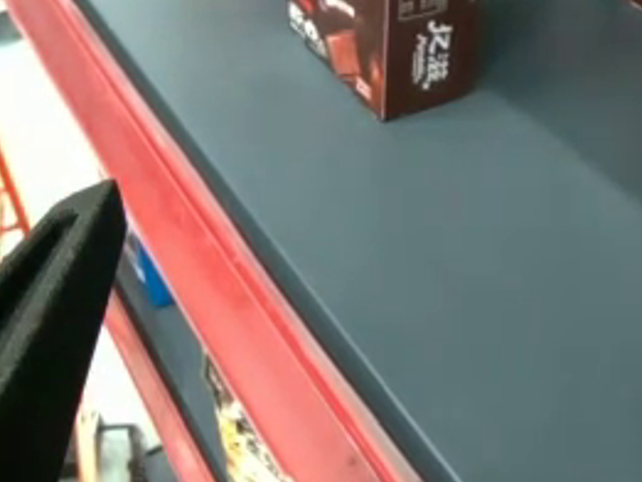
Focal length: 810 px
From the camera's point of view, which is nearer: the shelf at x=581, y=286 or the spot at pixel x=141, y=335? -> the shelf at x=581, y=286
